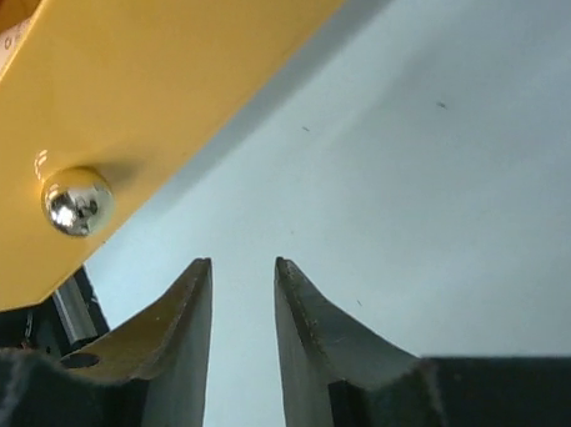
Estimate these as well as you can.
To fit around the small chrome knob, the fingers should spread two centimetres.
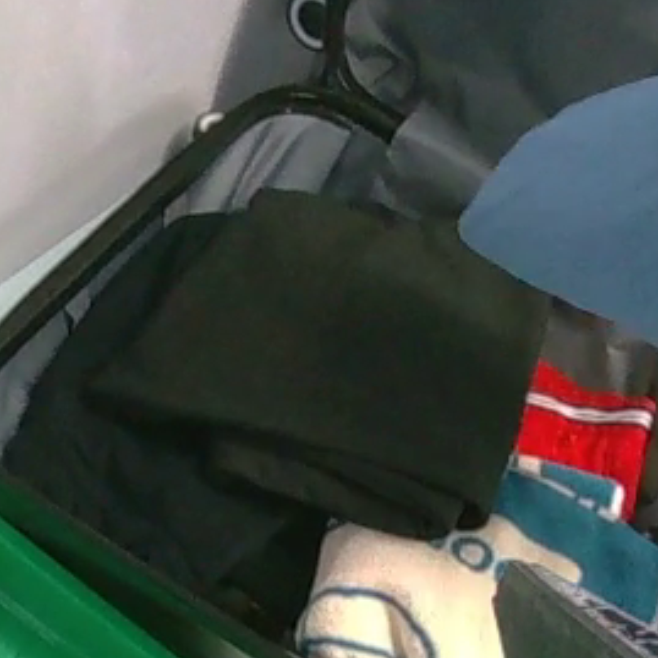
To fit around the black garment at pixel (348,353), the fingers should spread twenty-two centimetres.
